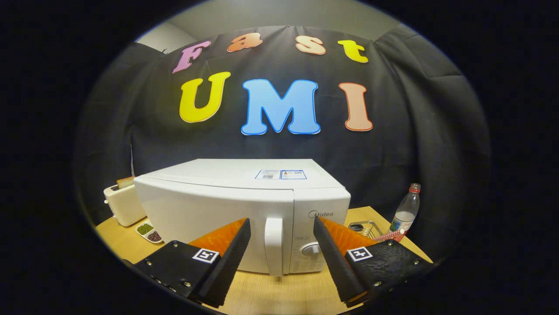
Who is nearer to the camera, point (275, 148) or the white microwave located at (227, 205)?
It's the white microwave located at (227, 205).
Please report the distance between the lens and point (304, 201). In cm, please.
About 14.5 centimetres from the camera.
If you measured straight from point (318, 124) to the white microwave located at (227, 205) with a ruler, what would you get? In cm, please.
approx 56.6 centimetres
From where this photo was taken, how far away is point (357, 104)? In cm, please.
Estimated at 57.8 centimetres.
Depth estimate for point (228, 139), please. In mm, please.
Around 606 millimetres.
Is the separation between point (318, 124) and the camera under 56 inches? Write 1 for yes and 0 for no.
1
